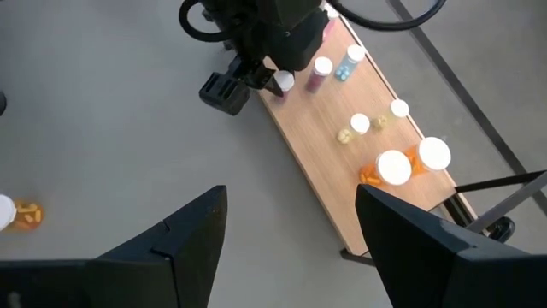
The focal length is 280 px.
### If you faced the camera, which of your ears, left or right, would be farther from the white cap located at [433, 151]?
Right

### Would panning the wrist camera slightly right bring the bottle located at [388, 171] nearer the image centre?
Yes

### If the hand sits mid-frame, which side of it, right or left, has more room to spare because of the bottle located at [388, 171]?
Left

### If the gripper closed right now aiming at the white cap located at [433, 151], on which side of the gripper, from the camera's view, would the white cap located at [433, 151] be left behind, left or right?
Right

